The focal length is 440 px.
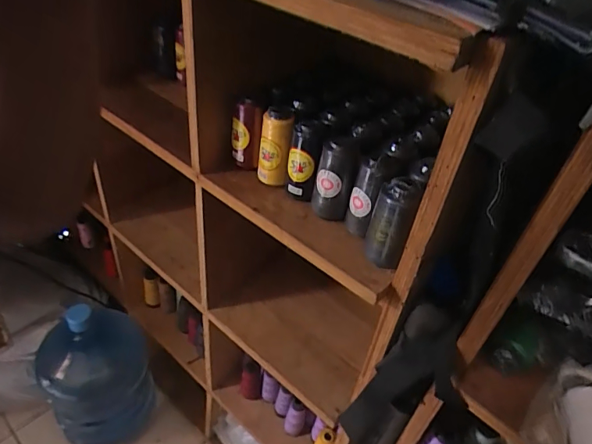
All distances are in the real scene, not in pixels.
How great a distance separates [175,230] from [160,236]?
0.053m

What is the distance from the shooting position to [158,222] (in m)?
1.035

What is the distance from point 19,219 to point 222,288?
0.615 meters

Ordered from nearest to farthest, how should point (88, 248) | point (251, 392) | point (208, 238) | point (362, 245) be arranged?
point (362, 245) → point (208, 238) → point (251, 392) → point (88, 248)

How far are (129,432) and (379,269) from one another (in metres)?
0.965

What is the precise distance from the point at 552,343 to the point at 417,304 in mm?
145

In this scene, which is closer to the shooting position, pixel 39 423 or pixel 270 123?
pixel 270 123

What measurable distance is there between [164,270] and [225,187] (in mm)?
338

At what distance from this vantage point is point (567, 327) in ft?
1.462

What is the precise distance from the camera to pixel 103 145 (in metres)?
0.859

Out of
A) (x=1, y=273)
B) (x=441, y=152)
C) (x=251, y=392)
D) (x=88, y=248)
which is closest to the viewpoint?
(x=441, y=152)

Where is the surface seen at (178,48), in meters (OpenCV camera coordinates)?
(-0.200, -0.296, 0.748)

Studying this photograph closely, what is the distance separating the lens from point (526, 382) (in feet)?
1.543

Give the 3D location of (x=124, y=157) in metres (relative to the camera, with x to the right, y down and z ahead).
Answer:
(-0.343, -0.129, 0.877)

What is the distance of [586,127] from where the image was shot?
31.0 cm

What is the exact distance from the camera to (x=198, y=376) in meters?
1.094

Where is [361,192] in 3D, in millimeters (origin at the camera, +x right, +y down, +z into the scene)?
(79, -35, 532)

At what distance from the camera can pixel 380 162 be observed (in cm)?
50.2

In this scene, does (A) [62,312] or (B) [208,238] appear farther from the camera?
(A) [62,312]

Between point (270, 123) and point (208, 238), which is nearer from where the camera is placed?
point (270, 123)

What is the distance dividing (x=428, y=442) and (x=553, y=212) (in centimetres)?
42.1

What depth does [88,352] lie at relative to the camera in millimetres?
1040

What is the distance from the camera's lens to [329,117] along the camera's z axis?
586 millimetres
